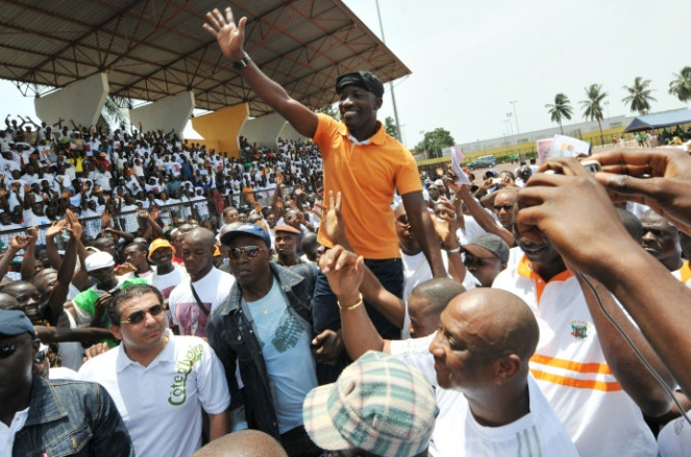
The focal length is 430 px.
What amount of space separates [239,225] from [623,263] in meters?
2.54

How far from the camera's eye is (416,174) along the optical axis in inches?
111

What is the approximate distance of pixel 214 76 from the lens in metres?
19.2

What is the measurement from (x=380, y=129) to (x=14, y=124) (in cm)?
1310

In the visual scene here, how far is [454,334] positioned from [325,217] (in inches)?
44.6

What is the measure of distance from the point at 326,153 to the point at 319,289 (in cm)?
89

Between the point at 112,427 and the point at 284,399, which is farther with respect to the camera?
the point at 284,399

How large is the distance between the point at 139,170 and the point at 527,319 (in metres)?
14.1

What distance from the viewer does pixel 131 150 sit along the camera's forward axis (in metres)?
14.5

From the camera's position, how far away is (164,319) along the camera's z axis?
8.15 feet

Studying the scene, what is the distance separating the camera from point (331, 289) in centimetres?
222

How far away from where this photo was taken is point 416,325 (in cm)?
224

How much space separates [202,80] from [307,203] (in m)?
11.0

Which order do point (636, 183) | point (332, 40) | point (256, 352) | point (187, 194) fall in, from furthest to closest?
point (332, 40)
point (187, 194)
point (256, 352)
point (636, 183)

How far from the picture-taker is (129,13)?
1245 cm

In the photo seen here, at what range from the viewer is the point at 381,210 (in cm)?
271

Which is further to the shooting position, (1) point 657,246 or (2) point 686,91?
(2) point 686,91

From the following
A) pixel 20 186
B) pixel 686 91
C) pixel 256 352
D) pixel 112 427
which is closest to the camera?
pixel 112 427

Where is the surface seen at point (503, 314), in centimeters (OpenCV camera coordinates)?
(53, 29, 147)

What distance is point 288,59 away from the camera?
60.5 feet

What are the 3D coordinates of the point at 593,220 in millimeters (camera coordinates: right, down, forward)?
(412, -14, 724)

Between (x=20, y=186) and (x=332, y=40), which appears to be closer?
(x=20, y=186)

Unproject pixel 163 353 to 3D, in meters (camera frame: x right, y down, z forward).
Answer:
(-1.02, 0.70, 2.40)
